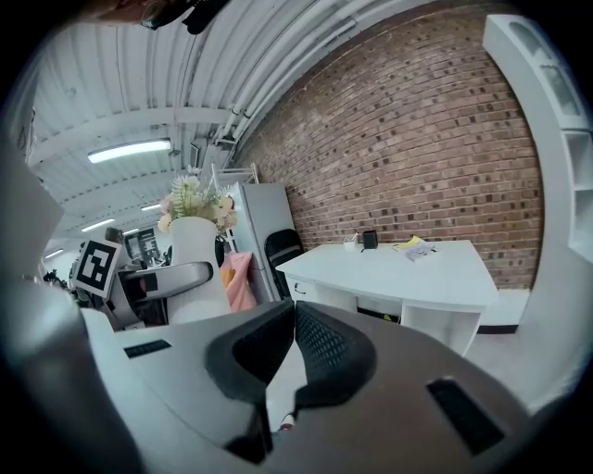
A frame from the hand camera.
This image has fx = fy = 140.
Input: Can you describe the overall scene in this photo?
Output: A wide fisheye view shows a room with a brick wall, a white corrugated ceiling with strip lights, and a white desk with a few small items on it. Dark gripper jaws fill the lower middle, and on the left there are pale flowers in a white vase and a black-and-white square marker. A dark chair and a grey cabinet stand near the wall.
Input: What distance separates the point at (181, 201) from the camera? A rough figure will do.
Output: 18 cm
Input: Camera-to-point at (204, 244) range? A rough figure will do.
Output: 18 cm
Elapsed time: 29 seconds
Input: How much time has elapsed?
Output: 29 seconds
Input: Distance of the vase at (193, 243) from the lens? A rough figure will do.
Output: 17 cm
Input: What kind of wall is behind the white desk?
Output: It is a wall of reddish-brown bricks.
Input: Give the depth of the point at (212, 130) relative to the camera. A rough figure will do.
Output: 185 cm
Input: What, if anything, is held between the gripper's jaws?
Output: The gripper doesn't appear to be holding anything.
